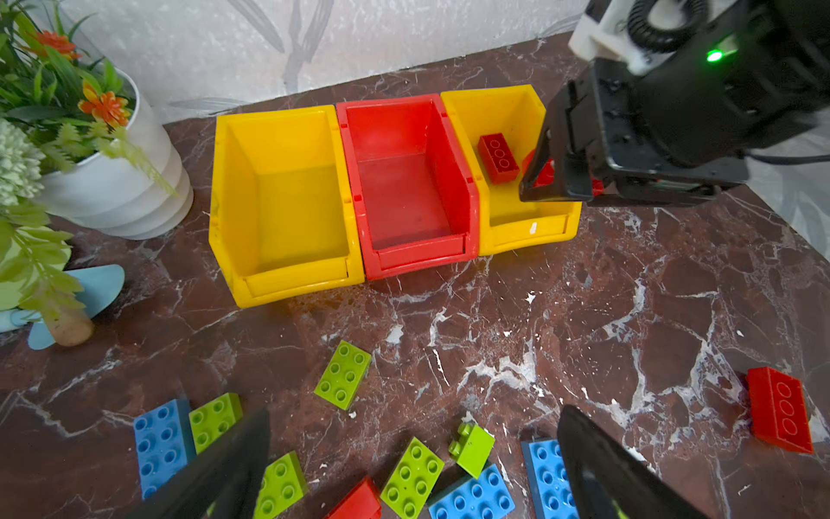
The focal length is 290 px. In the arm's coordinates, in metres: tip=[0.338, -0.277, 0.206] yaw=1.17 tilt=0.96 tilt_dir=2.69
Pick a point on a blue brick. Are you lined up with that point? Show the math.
Blue brick: at (165, 449)
Spot straight below the gripper: (394, 427)
Offset right in the image ≈ -0.182 m
Offset up in the image ≈ -0.014 m
Image right, in the arm's axes = (cos(yaw), sin(yaw)) = (cos(1.17), sin(1.17)) = (0.390, 0.921)
Image up, in the arm's axes = (-sin(yaw), cos(yaw)) = (-0.921, 0.390)
Move = offset right × image right + offset up × image up = -0.182 × (0.390, 0.921) + (-0.014) × (-0.921, 0.390) = (-0.058, -0.173) m
Target = tip + move = (0.338, -0.277) + (-0.058, -0.173) = (0.280, -0.450) m
Distance to move = √((-0.058)² + (-0.173)²) = 0.182 m
Lined up (within 0.02 m)? 0.182 ≥ 0.02, so no
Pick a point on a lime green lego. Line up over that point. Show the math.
Lime green lego: at (410, 483)
Spot straight below the gripper: (394, 427)
Offset right in the image ≈ 0.014 m
Offset up in the image ≈ -0.038 m
Image right, in the arm's axes = (cos(yaw), sin(yaw)) = (cos(1.17), sin(1.17)) = (0.390, 0.921)
Image up, in the arm's axes = (-sin(yaw), cos(yaw)) = (-0.921, 0.390)
Move = offset right × image right + offset up × image up = 0.014 × (0.390, 0.921) + (-0.038) × (-0.921, 0.390) = (0.040, -0.002) m
Target = tip + move = (0.338, -0.277) + (0.040, -0.002) = (0.378, -0.279) m
Distance to move = √(0.040² + (-0.002)²) = 0.040 m
Lined up already (within 0.02 m)? 0.040 ≥ 0.02, so no
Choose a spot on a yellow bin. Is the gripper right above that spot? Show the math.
Yellow bin: at (283, 228)
Spot straight below the gripper: (394, 427)
Offset right in the image ≈ -0.134 m
Offset up in the image ≈ 0.190 m
Image right, in the arm's axes = (cos(yaw), sin(yaw)) = (cos(1.17), sin(1.17)) = (0.390, 0.921)
Image up, in the arm's axes = (-sin(yaw), cos(yaw)) = (-0.921, 0.390)
Move = offset right × image right + offset up × image up = -0.134 × (0.390, 0.921) + 0.190 × (-0.921, 0.390) = (-0.227, -0.049) m
Target = tip + move = (0.338, -0.277) + (-0.227, -0.049) = (0.111, -0.326) m
Distance to move = √((-0.227)² + (-0.049)²) = 0.232 m
Lined up (within 0.02 m)? 0.232 ≥ 0.02, so no
